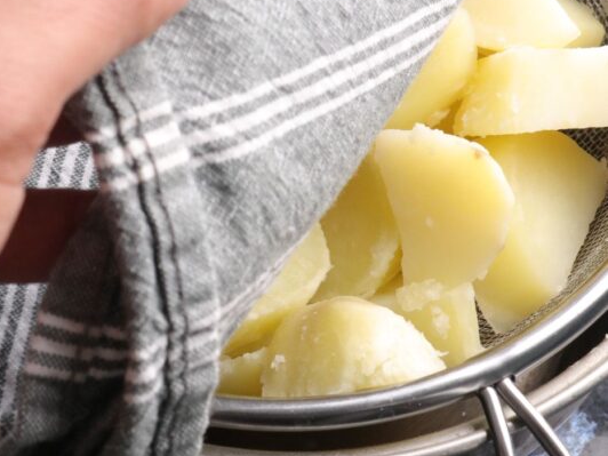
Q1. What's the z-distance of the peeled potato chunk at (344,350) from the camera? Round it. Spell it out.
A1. fifty-one centimetres

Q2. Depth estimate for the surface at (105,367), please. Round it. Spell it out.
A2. forty-three centimetres

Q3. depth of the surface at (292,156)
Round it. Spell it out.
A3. forty-five centimetres

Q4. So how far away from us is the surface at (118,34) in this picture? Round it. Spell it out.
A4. forty centimetres

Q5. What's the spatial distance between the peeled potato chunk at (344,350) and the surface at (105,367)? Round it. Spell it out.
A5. ten centimetres

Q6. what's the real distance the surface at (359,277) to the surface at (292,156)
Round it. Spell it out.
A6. twelve centimetres

